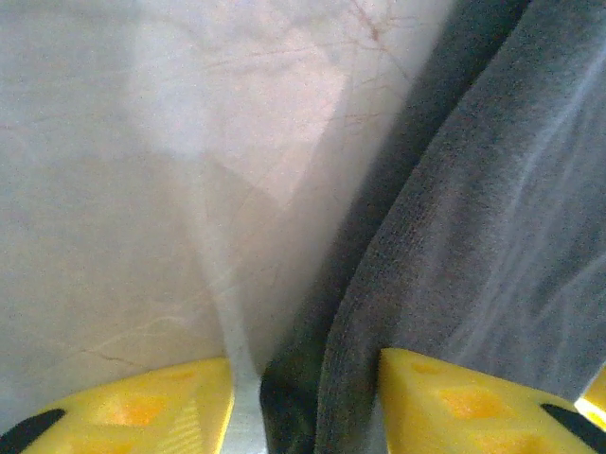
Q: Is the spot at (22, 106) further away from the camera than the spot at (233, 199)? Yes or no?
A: No
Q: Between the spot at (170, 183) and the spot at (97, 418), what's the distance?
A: 0.041 m
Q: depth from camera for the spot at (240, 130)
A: 0.064 m
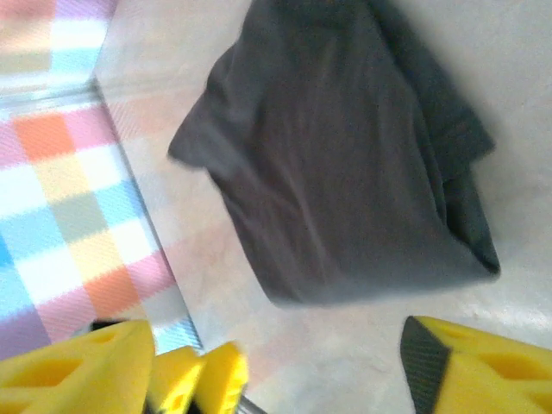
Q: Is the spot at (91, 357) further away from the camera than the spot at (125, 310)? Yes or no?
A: No
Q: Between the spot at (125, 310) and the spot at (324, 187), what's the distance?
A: 0.663 m
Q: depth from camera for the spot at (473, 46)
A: 0.174 m
